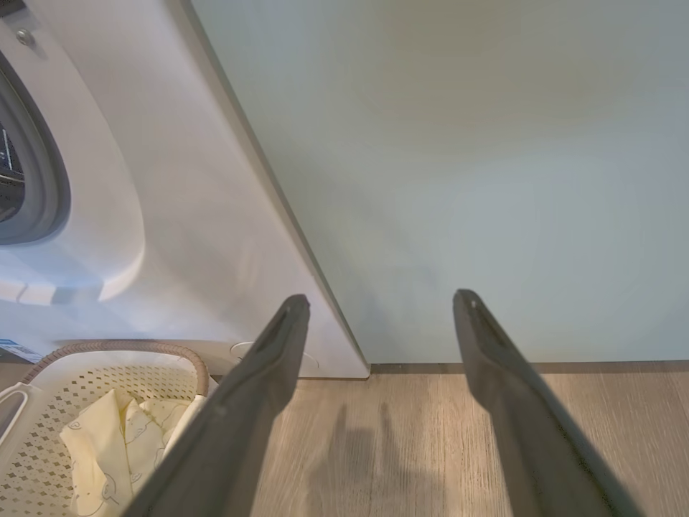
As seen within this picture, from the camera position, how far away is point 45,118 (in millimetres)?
242

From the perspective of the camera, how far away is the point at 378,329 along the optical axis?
1.158 ft

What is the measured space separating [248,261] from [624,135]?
26.8 centimetres

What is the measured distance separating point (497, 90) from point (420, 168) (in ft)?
0.19

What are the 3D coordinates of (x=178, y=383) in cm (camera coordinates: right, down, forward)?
(-22.8, 17.4, 50.4)

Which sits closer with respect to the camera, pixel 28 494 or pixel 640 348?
pixel 640 348

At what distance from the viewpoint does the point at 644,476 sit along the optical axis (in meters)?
0.34

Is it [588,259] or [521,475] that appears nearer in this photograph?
[521,475]

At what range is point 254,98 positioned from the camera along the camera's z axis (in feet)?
0.60

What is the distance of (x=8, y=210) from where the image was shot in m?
0.34

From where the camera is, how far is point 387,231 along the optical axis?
0.802 ft

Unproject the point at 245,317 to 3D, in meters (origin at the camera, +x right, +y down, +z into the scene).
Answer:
(-0.101, 0.063, 0.376)

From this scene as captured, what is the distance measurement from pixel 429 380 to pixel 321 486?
0.623 ft

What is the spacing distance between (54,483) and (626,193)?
2.387 ft

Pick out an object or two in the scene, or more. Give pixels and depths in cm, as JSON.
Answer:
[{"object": "basket", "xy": [110, 347], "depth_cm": 47.2}, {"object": "cabinet", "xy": [535, 179], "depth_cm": 19.2}, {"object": "washing machine", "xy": [160, 179], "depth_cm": 23.9}]

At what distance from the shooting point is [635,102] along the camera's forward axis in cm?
15.0

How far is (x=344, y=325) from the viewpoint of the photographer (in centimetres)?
37.6

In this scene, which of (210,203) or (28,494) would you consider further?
(28,494)
